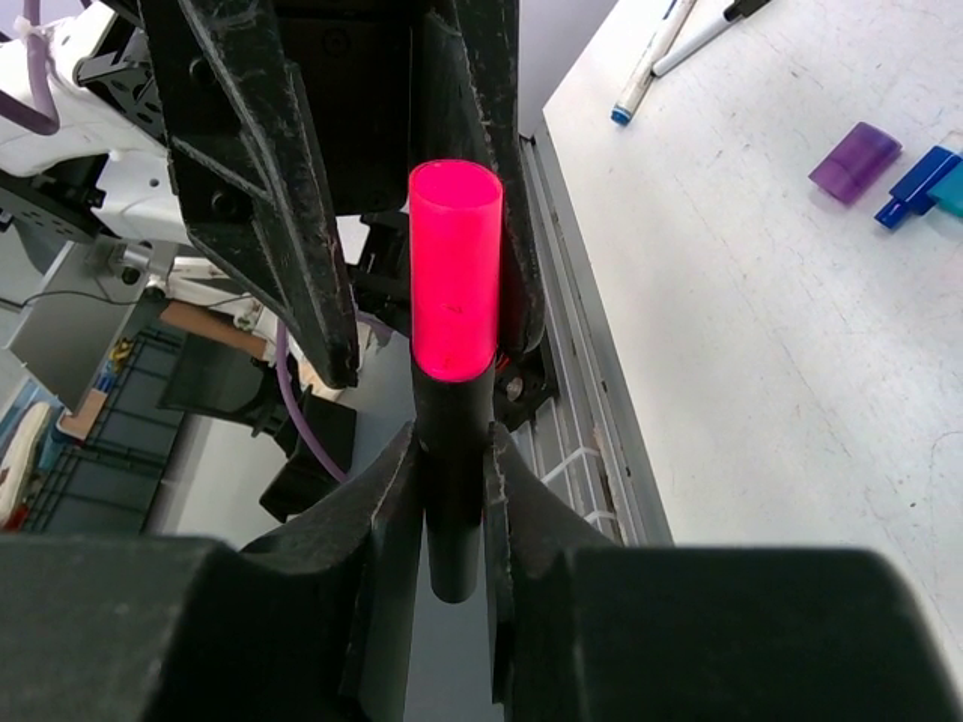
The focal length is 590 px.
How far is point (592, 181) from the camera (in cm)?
49.5
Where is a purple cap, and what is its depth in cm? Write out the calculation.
Location: (867, 151)
Edge pixels: (837, 145), (874, 179)
Apparent size = sqrt((874 - 837)^2 + (179 - 145)^2) = 50 px
Actual size: about 2.3 cm
Distance from the camera = focal length * actual size / apparent size = 590 * 2.3 / 50 = 27.1 cm
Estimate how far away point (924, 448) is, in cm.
21.0
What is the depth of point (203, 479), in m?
2.54
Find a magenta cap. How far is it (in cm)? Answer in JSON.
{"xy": [453, 194], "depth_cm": 9.3}
